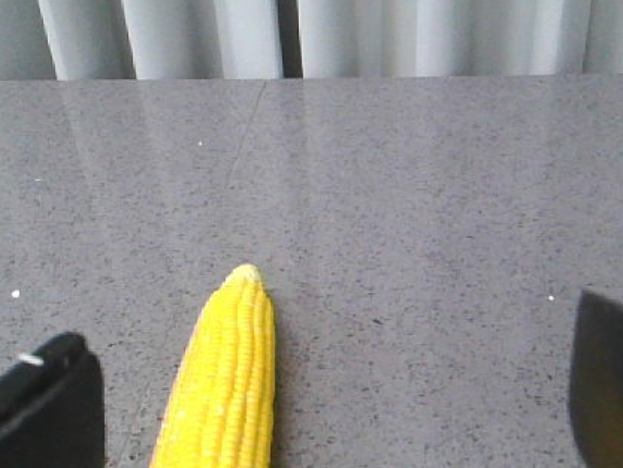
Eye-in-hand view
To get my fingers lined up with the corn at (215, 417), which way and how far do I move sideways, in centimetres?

Best guess: 5.3 cm to the left.

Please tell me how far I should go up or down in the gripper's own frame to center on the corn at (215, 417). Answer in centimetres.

It's 13.9 cm down.

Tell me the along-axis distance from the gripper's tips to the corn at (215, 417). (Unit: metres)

Close to 0.166 m.

